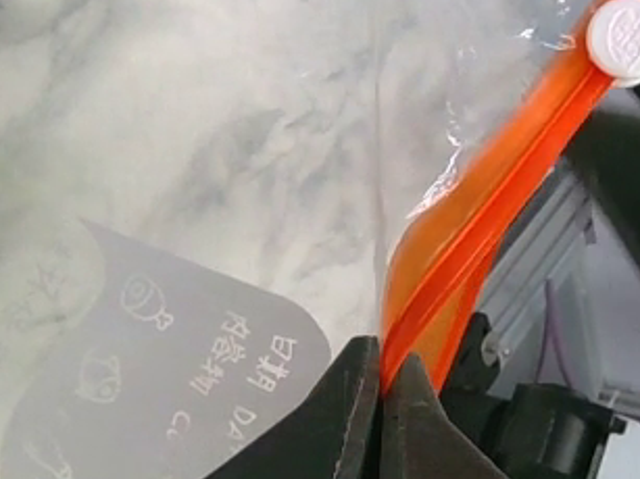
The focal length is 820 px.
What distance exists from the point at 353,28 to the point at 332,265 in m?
0.149

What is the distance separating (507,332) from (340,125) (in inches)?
11.61

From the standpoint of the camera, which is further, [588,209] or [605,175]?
[588,209]

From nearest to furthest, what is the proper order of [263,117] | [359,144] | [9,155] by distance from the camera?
1. [9,155]
2. [263,117]
3. [359,144]

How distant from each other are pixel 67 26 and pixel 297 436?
31.5 centimetres

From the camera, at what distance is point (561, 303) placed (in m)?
0.794

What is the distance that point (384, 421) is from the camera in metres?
0.105

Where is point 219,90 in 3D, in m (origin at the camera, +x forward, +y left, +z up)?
(0.438, 0.051, 0.078)

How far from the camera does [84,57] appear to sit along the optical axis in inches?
14.88

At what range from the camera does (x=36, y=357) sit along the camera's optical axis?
0.376m

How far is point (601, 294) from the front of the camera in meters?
0.847

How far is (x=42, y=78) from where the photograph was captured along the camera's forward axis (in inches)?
14.37

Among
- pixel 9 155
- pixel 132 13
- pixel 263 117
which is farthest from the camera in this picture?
pixel 263 117

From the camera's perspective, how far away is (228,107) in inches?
17.48

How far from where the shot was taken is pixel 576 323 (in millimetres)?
826

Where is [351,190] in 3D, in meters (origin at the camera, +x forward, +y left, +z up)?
(0.530, -0.021, 0.031)

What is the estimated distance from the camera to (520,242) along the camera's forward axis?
71.3 cm

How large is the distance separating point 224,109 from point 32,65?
108 mm

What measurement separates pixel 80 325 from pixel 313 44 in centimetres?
21.1

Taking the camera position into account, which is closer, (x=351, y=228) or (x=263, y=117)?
(x=263, y=117)

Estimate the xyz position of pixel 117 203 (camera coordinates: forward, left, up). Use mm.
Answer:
(399, 94, 17)

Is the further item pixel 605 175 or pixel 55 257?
pixel 55 257

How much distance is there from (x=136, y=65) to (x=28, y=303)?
12.0 centimetres
